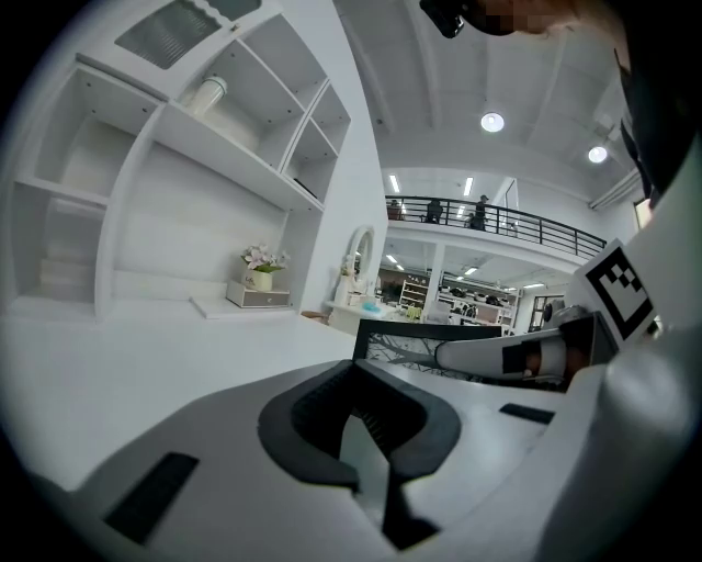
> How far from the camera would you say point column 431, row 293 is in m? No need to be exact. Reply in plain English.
Point column 431, row 293 sits about 3.6 m away.
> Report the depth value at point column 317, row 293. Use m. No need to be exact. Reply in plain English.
Maybe 1.2 m.
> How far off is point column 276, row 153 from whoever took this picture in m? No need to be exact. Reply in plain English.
0.5 m from the camera.
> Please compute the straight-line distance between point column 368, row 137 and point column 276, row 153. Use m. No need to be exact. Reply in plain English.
Straight line: 1.4 m.
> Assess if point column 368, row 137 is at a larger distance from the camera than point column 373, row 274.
No
